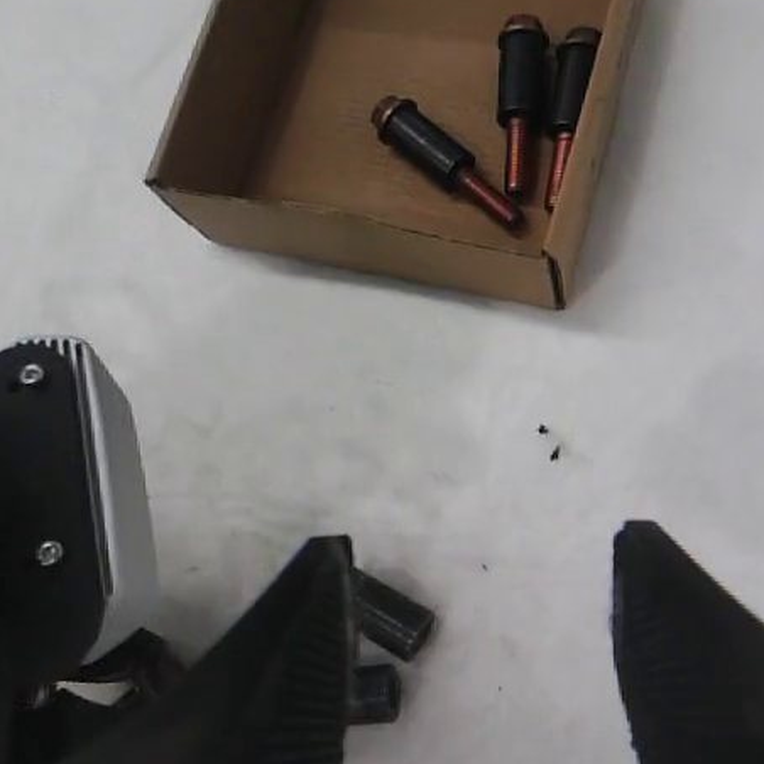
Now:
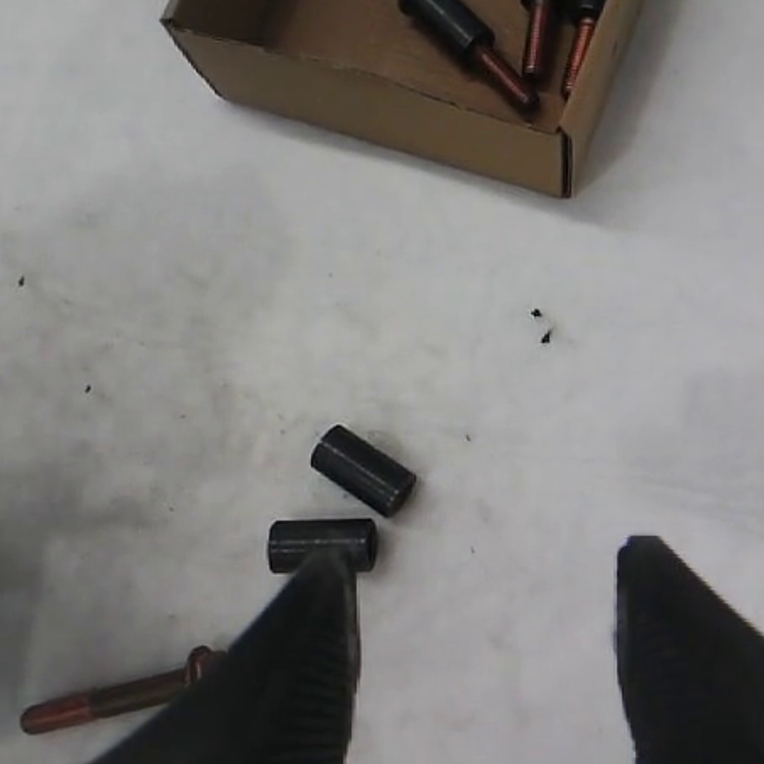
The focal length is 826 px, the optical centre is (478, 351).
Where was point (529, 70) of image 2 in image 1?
[512, 187]
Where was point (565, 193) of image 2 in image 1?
[559, 305]
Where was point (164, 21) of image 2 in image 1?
[149, 181]
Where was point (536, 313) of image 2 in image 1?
[542, 430]
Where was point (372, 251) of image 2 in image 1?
[372, 380]
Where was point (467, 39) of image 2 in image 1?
[448, 165]
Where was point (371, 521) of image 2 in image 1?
[391, 666]
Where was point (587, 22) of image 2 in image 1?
[564, 137]
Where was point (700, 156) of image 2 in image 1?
[691, 256]
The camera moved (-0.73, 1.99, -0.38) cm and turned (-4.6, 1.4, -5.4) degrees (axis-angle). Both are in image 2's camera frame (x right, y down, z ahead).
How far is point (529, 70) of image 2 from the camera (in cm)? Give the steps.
Match in image 1: (512, 187)
Lens distortion: small
Corrected for the turn = (512, 187) rotated by (4.6, -1.4, 5.4) degrees = (511, 120)
Parallax in y = 120 - 70 = 50 px
Pixels from centre = 120 - 351 = -231 px
Depth = (focal length × move down - pixels from centre × move ahead) / parallax = (826 × 1.99 - (-231) × (-0.38)) / 50 = (1643.74 - 87.78) / 50 = 1555.96 / 50 = 31.1 cm
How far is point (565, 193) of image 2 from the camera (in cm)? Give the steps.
Match in image 1: (559, 305)
Lens distortion: small
Corrected for the turn = (559, 305) rotated by (4.6, -1.4, 5.4) degrees = (546, 245)
Parallax in y = 245 - 193 = 52 px
Pixels from centre = 245 - 351 = -106 px
Depth = (focal length × move down - pixels from centre × move ahead) / parallax = (826 × 1.99 - (-106) × (-0.38)) / 52 = (1643.74 - 40.28) / 52 = 1603.46 / 52 = 30.8 cm
